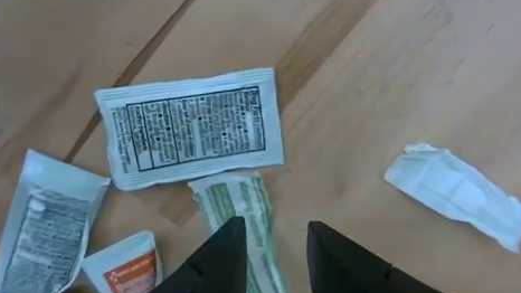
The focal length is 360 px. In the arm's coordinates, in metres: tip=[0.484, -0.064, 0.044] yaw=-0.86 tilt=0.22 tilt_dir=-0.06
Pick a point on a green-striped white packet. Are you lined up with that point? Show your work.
Green-striped white packet: at (230, 195)
Going straight down, the gripper lands at: (267, 216)
Gap right in the picture ~ -0.013 m
Gap up in the picture ~ 0.009 m
Picture right, in the arm's axes = (cos(yaw), sin(yaw)) = (cos(-0.86), sin(-0.86)) = (0.652, -0.758)
Picture up, in the arm's axes = (-sin(yaw), cos(yaw)) = (0.758, 0.652)
Move = gap right * picture right + gap up * picture up = -0.013 * (0.652, -0.758) + 0.009 * (0.758, 0.652) = (-0.002, 0.016) m
New position = tip + move = (0.484, -0.064) + (-0.002, 0.016) = (0.482, -0.048) m
Length of the move = sqrt((-0.002)**2 + 0.016**2) = 0.016 m
Lined up (within 0.02 m)? 0.016 < 0.02, so yes
